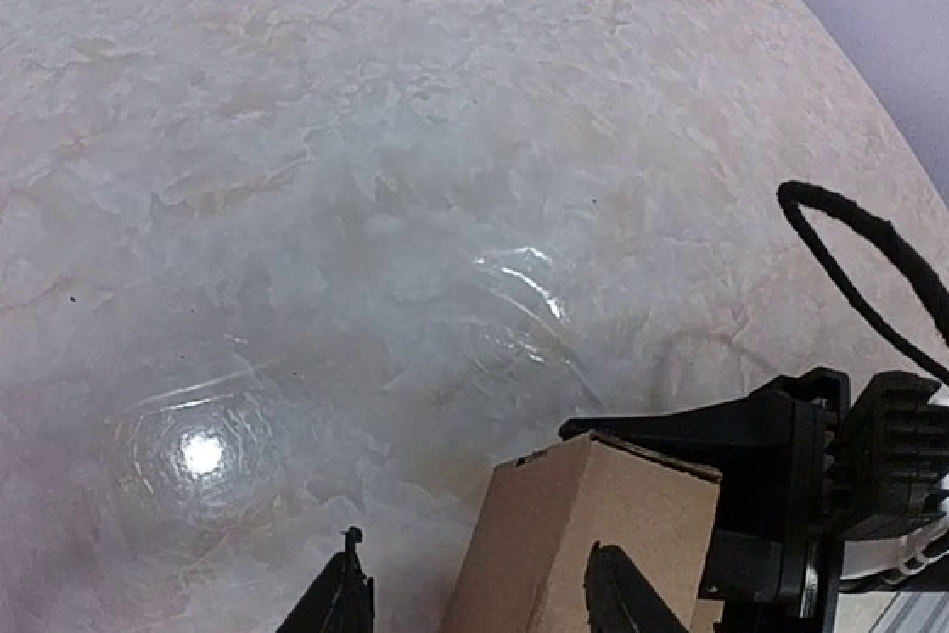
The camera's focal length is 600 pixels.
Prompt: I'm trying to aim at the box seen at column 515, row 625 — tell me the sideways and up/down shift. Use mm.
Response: Right by 12 mm and down by 73 mm

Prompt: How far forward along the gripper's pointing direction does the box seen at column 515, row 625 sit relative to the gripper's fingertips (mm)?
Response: 32 mm

